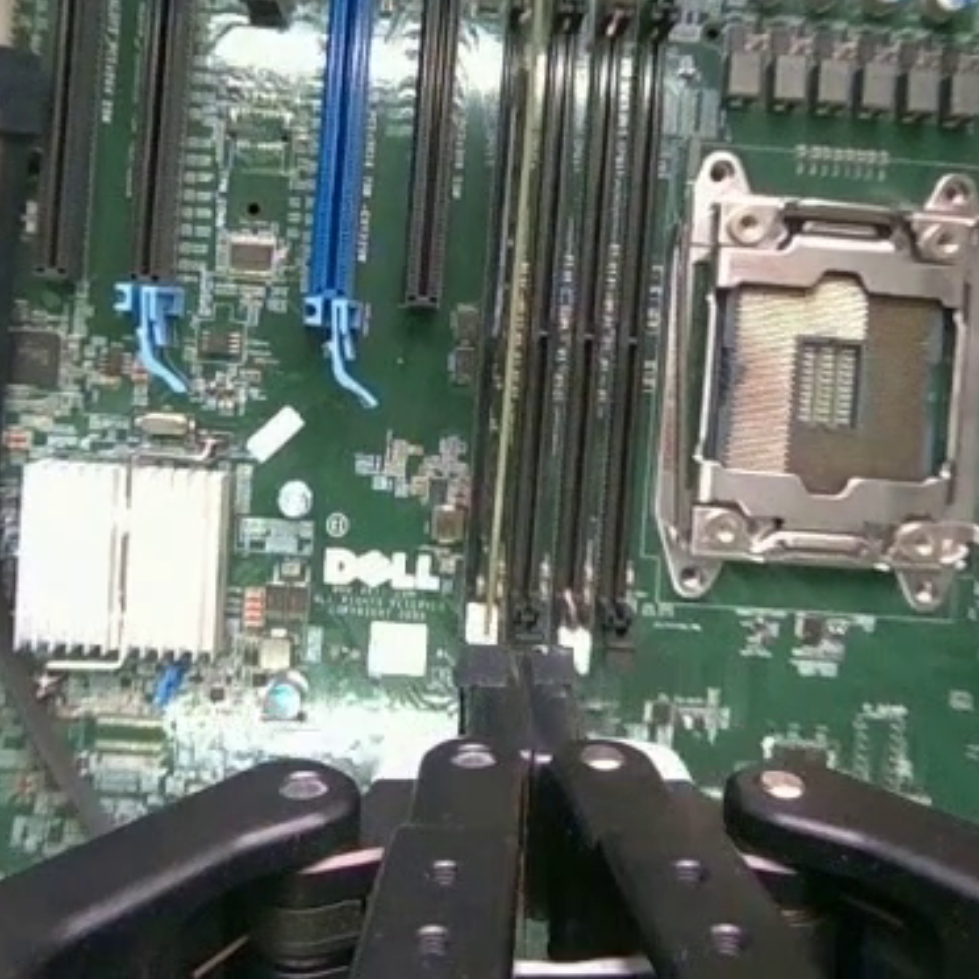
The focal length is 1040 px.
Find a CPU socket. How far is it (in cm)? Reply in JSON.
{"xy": [822, 377], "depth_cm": 24.0}
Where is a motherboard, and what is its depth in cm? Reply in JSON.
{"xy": [540, 125], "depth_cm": 23.8}
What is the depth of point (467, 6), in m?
0.238
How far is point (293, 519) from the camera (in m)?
0.238
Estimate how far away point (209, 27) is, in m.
0.236
